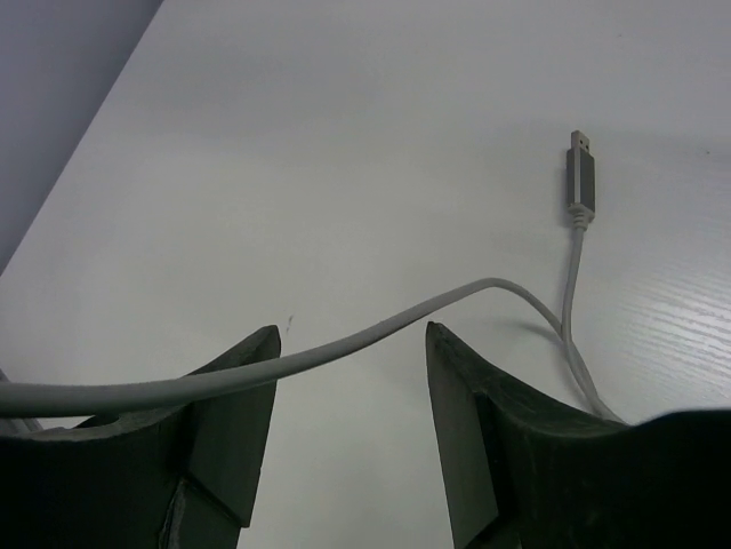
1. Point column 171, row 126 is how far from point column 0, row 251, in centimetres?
30.2 centimetres or so.
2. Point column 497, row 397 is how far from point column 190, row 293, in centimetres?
32.0 centimetres or so.
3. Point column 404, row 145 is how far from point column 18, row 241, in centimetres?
54.8 centimetres or so.
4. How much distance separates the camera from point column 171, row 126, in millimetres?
Somewhere near 456 millimetres.
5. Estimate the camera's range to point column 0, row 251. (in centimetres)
It's roughly 55.6 centimetres from the lens.
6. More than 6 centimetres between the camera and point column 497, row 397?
Yes.
